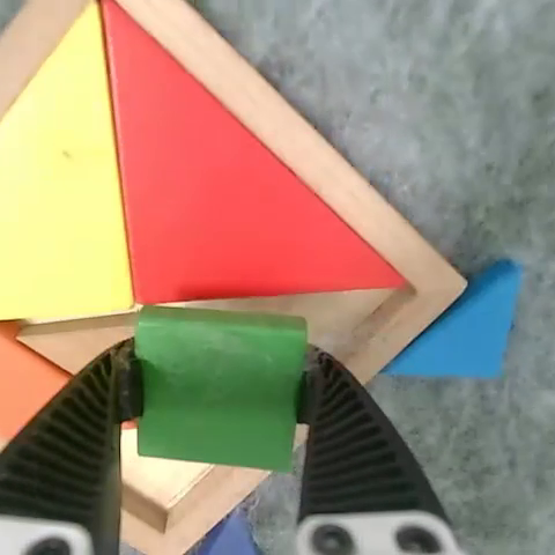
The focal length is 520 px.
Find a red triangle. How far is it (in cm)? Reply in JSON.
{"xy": [209, 185], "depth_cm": 12.3}
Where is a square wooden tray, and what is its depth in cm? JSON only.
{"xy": [316, 174], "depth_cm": 12.4}
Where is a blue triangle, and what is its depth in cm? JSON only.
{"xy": [465, 324], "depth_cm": 14.0}
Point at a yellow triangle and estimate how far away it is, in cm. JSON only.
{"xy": [26, 208], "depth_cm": 12.1}
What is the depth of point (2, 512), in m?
0.08
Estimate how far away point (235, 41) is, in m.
0.12
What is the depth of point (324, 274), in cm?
13.1
